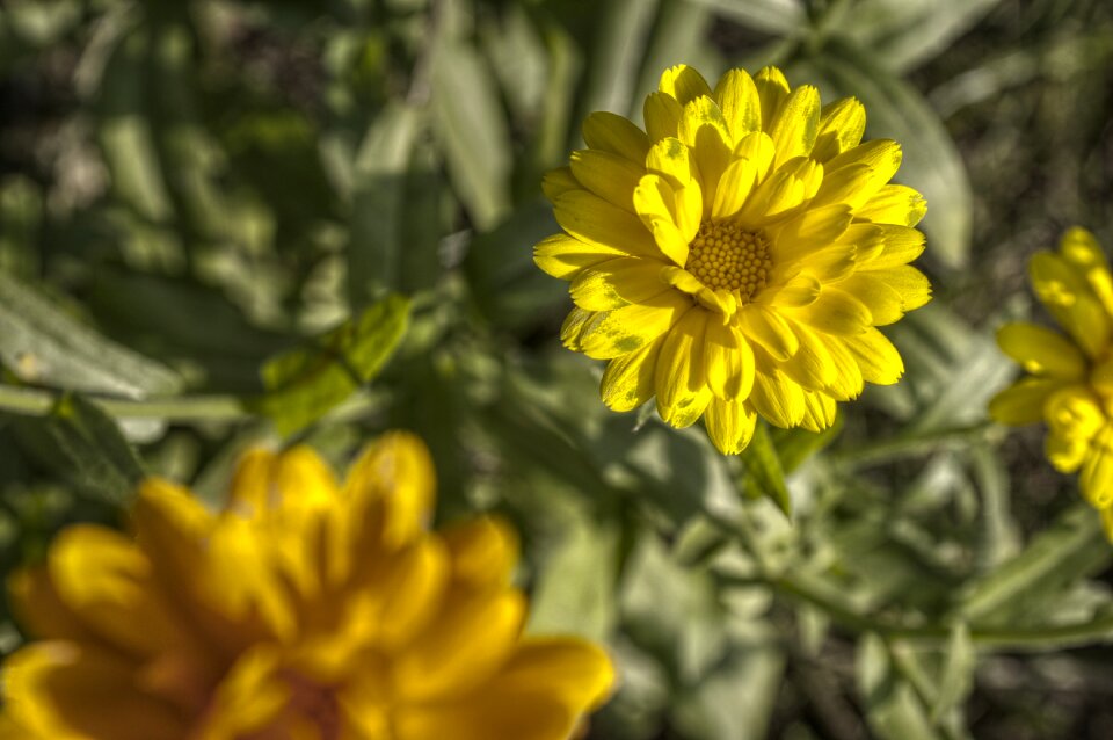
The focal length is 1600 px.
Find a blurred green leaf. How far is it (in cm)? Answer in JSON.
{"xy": [915, 143], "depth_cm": 27.0}
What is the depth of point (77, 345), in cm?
23.8
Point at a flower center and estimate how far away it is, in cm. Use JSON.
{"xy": [729, 259], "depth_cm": 19.7}
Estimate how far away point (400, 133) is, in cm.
27.8
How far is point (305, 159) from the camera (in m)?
0.333
